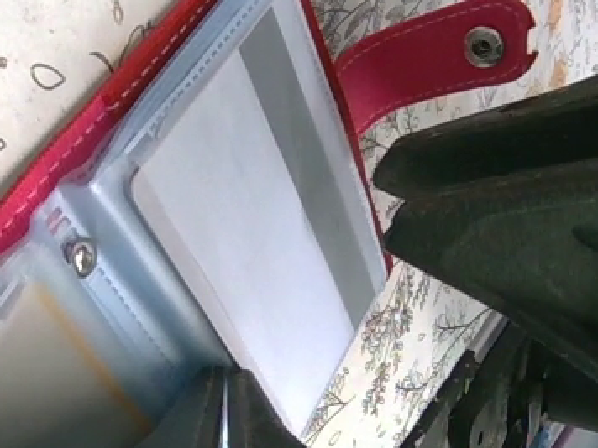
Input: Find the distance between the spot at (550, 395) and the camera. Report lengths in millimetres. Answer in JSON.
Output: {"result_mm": 342}
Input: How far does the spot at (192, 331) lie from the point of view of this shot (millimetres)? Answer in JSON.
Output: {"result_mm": 129}
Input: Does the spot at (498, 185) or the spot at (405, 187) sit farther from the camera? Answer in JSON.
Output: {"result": "spot at (405, 187)"}
